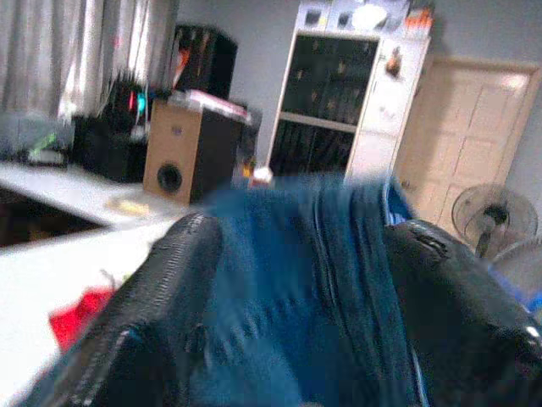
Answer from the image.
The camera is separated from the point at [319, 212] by 13.3 centimetres.
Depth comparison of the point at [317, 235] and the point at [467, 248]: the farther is the point at [317, 235].
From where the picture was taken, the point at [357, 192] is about 13.0 centimetres away.
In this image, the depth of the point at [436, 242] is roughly 8.0 centimetres.
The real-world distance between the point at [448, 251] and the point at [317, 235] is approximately 6.1 centimetres.
